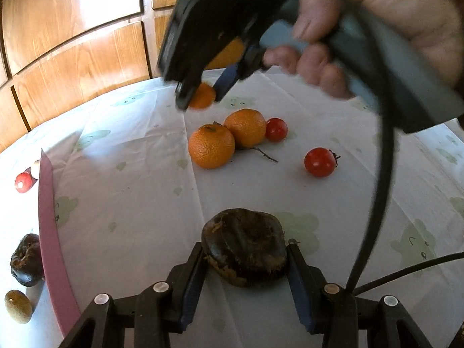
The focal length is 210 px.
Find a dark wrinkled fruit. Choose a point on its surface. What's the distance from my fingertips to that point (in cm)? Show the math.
Where the fingertips would meet: pixel (245, 247), depth ≈ 13.1 cm
Dark wrinkled fruit: pixel (244, 245), depth ≈ 9.8 cm
Forward = object depth - fingertip depth = 9.8 - 13.1 = -3.3 cm
Right of the fingertips ≈ 0.0 cm
Down from the fingertips ≈ -1.0 cm
Straight-line distance = sqrt(forward^2 + right^2 + down^2) = sqrt((-3.3)^2 + 0.0^2 + (-1.0)^2) = 3.4 cm
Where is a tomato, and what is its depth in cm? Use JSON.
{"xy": [276, 127], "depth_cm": 19.6}
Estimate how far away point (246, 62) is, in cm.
16.7
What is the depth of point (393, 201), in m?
0.158
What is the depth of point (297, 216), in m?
0.145
